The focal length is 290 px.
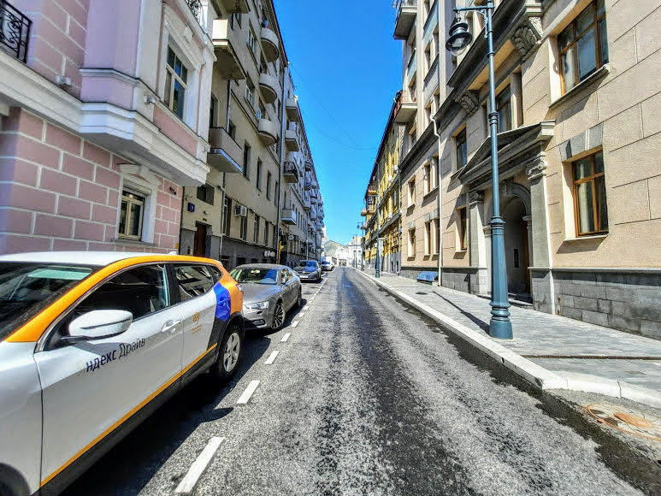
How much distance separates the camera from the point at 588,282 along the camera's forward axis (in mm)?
6904

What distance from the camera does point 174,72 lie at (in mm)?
8203

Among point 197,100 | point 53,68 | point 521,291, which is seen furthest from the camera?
point 521,291

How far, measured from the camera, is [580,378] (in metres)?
3.72

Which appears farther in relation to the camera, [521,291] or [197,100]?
[521,291]

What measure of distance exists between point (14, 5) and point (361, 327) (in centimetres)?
903

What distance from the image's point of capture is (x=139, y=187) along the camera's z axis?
7.41 metres

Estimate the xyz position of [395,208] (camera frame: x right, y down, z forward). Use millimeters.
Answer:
(6572, -4018, 28990)

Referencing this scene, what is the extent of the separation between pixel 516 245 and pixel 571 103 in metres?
5.73

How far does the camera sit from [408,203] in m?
23.4

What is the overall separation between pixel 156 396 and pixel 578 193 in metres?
9.87

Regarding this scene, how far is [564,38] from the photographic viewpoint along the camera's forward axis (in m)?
8.18

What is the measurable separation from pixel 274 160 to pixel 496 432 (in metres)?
23.8

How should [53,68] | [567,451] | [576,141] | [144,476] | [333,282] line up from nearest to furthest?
1. [144,476]
2. [567,451]
3. [53,68]
4. [576,141]
5. [333,282]

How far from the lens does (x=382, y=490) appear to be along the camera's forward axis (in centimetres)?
205

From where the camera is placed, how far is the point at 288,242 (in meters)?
31.5

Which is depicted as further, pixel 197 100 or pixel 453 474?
pixel 197 100

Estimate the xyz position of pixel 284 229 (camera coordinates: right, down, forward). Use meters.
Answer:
(-4.73, -1.88, 29.41)

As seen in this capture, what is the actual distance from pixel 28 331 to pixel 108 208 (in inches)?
237

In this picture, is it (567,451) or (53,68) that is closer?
(567,451)

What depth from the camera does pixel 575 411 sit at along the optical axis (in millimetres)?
3162

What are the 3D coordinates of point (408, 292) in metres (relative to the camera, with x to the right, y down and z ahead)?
(3.73, 2.11, 13.74)

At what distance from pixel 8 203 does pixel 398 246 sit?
25152 millimetres
